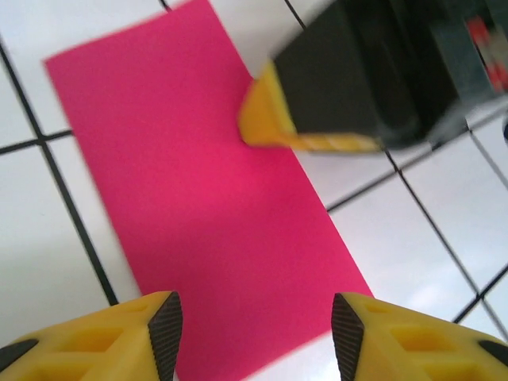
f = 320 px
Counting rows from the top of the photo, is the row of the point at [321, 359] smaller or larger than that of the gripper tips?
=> larger
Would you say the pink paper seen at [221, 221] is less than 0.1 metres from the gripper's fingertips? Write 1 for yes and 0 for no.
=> 1
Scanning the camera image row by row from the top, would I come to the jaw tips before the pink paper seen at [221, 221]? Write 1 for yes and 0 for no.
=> 0
